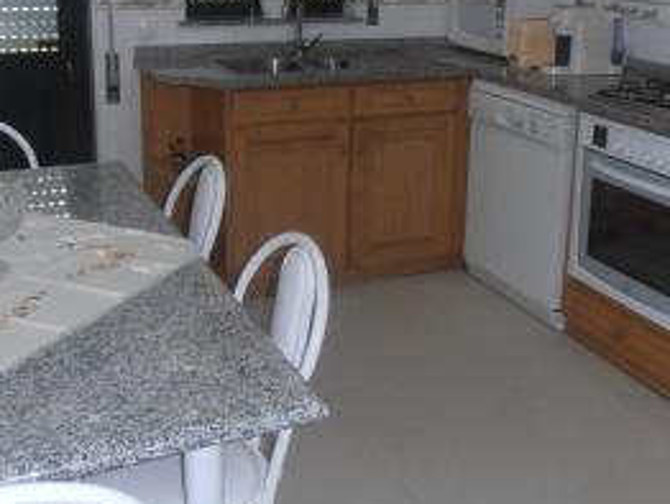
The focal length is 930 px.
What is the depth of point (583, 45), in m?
3.479
